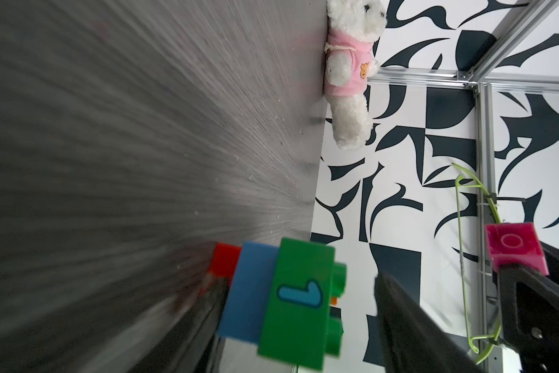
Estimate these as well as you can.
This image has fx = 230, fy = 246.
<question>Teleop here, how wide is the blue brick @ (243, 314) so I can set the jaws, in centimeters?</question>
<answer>1.4 cm</answer>
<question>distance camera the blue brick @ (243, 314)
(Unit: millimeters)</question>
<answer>80 mm</answer>
